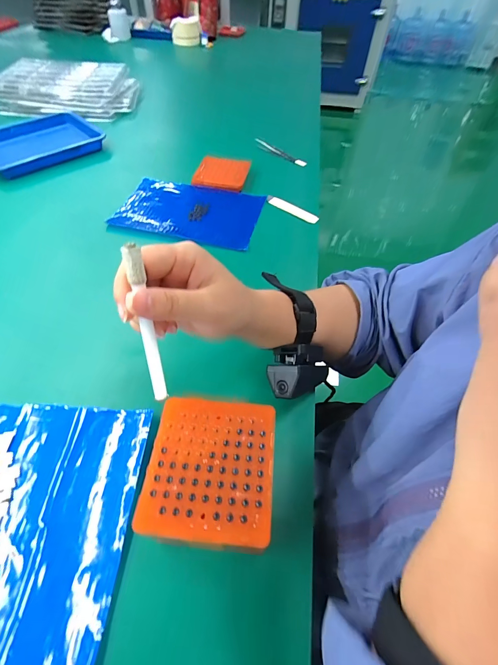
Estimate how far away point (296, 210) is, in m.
0.519
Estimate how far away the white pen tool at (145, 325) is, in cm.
19.6
